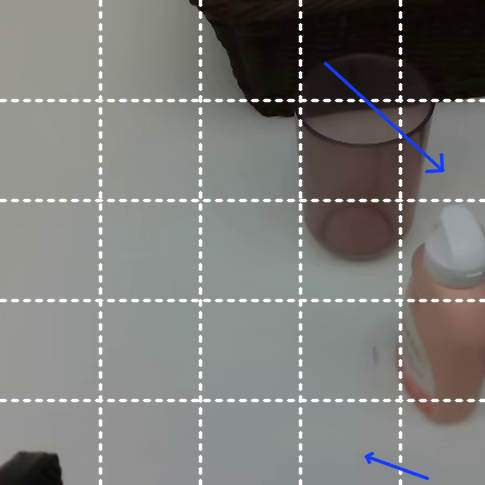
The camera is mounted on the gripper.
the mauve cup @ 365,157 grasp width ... 5 centimetres
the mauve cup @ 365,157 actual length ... 9 centimetres
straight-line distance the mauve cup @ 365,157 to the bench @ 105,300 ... 14 centimetres
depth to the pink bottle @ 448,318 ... 25 centimetres
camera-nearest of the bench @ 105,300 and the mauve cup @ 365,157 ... the mauve cup
